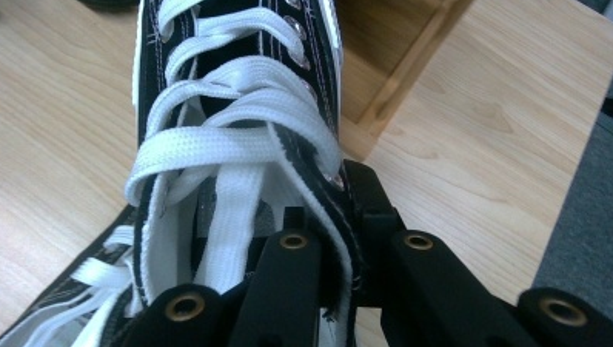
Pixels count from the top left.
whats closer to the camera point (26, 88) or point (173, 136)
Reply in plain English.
Between point (26, 88) and point (173, 136), the one closer to the camera is point (173, 136).
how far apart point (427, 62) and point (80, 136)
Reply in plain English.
The direct distance between point (427, 62) and point (80, 136) works out to 11.0 inches.
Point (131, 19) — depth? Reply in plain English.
Along the camera's viewing axis, point (131, 19) is 10.6 inches out.
